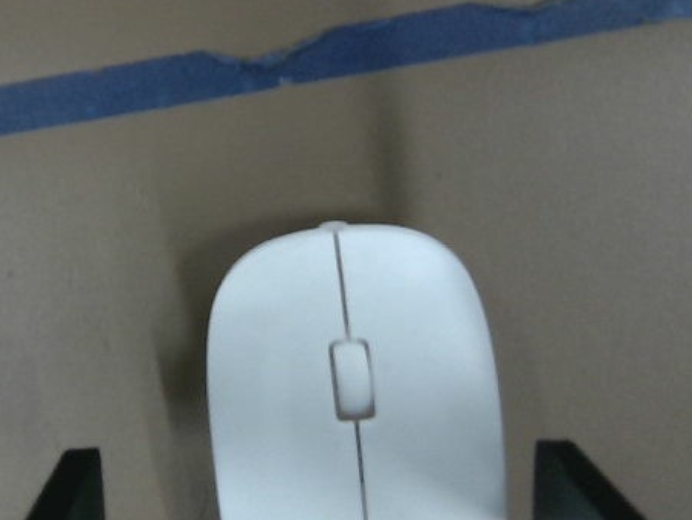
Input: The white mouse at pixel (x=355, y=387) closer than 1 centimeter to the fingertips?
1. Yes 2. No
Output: 2
